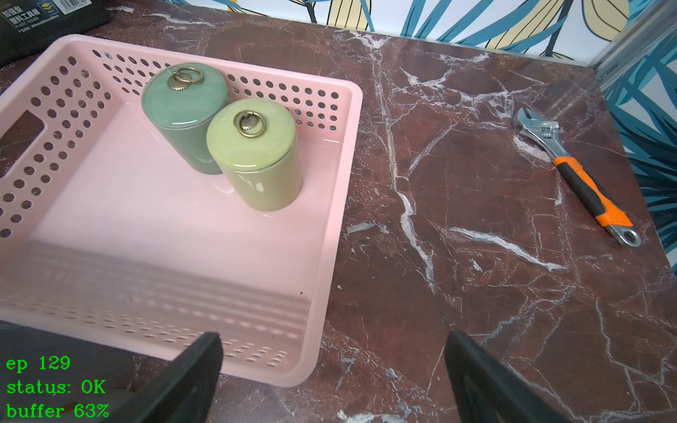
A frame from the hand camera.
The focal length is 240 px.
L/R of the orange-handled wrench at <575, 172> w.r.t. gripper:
Right
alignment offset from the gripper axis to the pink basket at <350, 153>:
Right: 0.01 m, up: 0.03 m
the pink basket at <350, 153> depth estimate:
0.22 m
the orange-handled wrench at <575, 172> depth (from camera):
0.30 m
